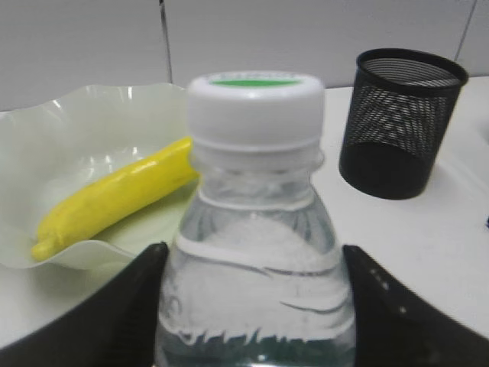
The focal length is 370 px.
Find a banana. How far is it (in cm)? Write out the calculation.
Location: (114, 198)
Opposite edges: (37, 240), (188, 157)
Apparent size = sqrt((188 - 37)^2 + (240 - 157)^2) = 172 px
True size ≈ 11.3 cm
Depth = focal length * true size / apparent size = 370 * 11.3 / 172 = 24.3 cm
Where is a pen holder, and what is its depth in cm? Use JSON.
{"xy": [401, 122], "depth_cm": 28.6}
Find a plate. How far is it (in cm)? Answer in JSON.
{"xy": [76, 130], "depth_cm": 33.6}
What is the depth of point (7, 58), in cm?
39.6
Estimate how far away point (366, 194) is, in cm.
32.7
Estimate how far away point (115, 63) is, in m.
0.427
